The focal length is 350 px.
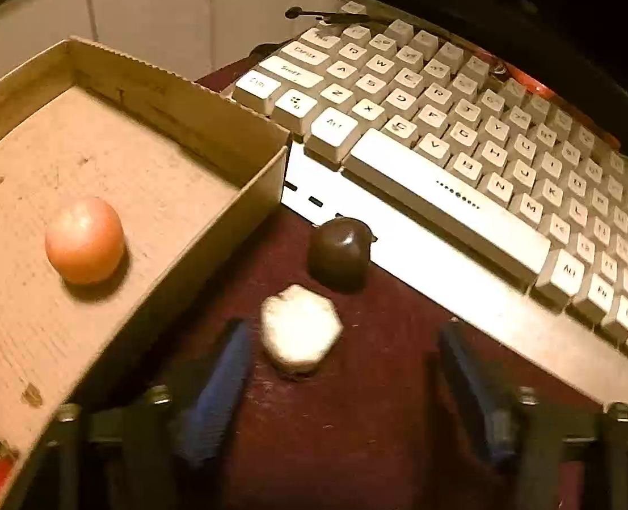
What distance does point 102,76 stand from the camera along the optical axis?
0.164 meters

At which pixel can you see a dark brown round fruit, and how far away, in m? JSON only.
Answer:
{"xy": [338, 252], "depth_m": 0.129}

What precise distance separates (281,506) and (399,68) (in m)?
0.215

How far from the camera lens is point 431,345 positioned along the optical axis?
0.425ft

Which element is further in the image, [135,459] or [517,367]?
[517,367]

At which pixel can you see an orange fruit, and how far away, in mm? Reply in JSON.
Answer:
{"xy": [84, 240], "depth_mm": 102}

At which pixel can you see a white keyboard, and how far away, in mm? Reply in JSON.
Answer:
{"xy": [490, 191], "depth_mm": 143}

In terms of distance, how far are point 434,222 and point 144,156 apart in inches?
5.71

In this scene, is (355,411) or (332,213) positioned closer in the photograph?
(355,411)

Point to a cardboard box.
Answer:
(213, 213)

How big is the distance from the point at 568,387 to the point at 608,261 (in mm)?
68

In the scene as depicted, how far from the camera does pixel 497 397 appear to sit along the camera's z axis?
0.233 ft

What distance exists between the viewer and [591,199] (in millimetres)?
143

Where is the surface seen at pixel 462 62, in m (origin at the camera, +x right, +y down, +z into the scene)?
(0.090, -0.119, 0.177)

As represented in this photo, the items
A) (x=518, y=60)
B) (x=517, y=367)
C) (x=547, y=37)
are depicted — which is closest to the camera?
(x=517, y=367)

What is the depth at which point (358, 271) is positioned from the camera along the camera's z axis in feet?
0.430

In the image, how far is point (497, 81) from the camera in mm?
174

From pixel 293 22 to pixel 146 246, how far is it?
4.210 ft

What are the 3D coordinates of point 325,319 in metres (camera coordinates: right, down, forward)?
(0.004, 0.022, 0.116)

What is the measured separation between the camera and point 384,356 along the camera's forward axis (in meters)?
0.126

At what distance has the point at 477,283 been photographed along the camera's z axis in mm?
142
